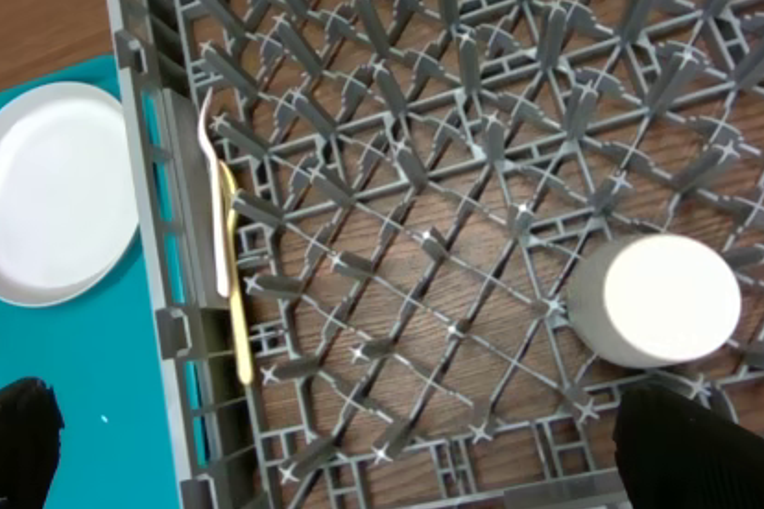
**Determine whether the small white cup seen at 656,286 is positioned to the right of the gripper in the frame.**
Yes.

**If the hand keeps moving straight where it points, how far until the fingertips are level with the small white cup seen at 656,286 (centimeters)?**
Still 15.8 centimeters.

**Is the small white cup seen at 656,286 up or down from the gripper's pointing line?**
The gripper should go down.

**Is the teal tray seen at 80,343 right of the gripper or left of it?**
Left, judging by the image.

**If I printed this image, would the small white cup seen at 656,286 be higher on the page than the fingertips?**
Yes.

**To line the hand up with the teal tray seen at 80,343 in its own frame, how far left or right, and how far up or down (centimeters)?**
Move the gripper 20.3 centimeters left and 23.2 centimeters down.

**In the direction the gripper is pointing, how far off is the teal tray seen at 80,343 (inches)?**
12.0 inches or so.

